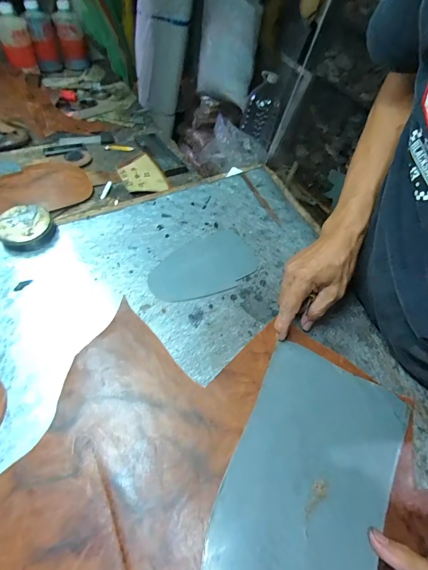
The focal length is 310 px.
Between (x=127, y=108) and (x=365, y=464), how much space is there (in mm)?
893

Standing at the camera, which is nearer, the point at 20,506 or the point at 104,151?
the point at 20,506

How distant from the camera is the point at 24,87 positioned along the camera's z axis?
75.0cm

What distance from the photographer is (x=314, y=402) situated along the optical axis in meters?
0.365

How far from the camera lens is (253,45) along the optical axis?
170.9 centimetres

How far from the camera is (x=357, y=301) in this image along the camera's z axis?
44.8 centimetres

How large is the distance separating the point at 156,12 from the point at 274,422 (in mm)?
2014

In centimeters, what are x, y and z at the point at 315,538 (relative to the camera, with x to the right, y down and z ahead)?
(9.3, 23.5, 29.3)

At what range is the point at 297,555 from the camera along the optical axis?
28.6cm

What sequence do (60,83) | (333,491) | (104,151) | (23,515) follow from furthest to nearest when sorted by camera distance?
(60,83)
(104,151)
(333,491)
(23,515)

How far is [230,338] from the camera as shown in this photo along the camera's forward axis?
40.4 cm

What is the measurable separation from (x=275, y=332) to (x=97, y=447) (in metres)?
0.242

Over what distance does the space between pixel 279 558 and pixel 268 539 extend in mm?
16

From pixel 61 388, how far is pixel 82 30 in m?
0.982

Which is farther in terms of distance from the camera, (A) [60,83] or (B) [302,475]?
(A) [60,83]

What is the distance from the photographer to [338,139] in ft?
4.936

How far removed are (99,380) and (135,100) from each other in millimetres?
768

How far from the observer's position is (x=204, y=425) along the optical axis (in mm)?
341

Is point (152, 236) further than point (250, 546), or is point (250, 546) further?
point (152, 236)

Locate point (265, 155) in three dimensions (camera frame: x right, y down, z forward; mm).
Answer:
(294, -742, 1759)

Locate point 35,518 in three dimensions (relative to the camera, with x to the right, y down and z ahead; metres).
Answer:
(-0.160, 0.209, 0.284)

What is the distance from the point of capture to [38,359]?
369 mm

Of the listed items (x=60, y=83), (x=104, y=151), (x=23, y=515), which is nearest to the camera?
(x=23, y=515)
